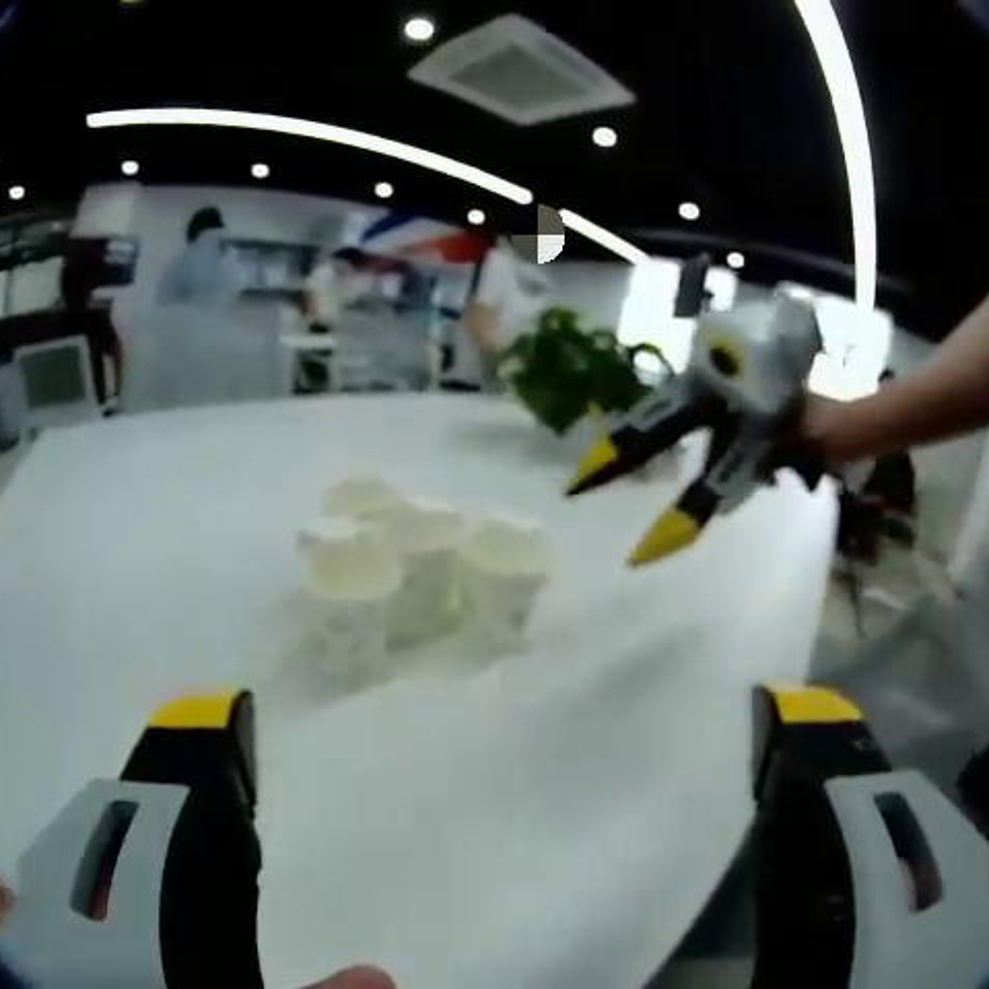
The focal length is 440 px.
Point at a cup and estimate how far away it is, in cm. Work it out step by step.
Position in the image: (509, 561)
Edge pixels: (461, 573), (537, 598)
Span in pixels = √((537 - 461)² + (598 - 573)²) = 80 px
Physical span ≈ 5.9 cm
Distance from the camera = focal length · physical span / span in pixels = 440 · 5.9 / 80 = 32.5 cm
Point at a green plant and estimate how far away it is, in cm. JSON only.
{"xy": [563, 369], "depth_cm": 79.1}
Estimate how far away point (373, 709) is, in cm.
26.4
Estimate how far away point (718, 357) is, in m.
0.234
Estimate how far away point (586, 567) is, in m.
0.495
